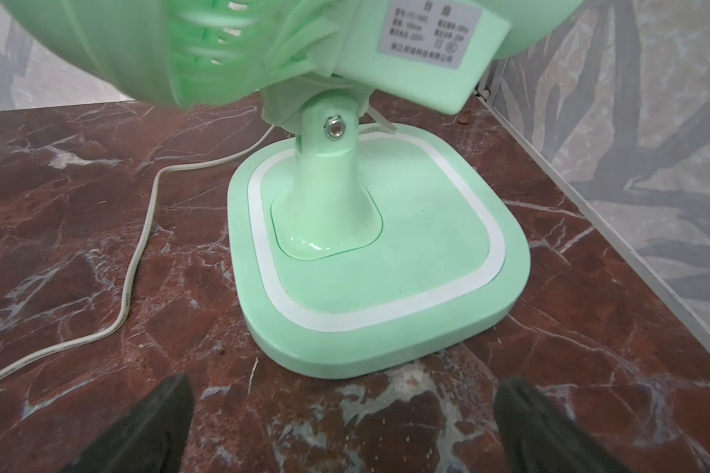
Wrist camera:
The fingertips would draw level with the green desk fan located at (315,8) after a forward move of 5.4 cm.
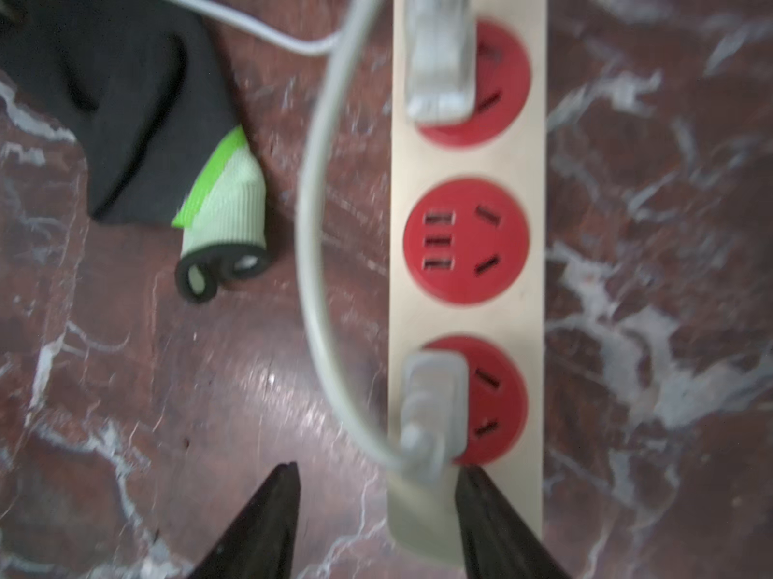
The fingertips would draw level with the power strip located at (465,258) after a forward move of 3.0 cm.
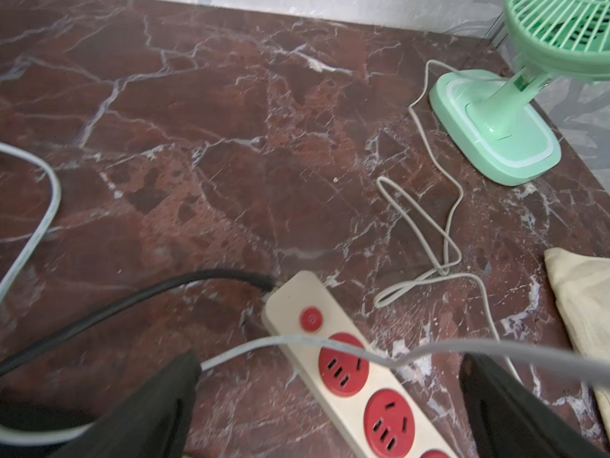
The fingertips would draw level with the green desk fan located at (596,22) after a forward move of 21.5 cm.
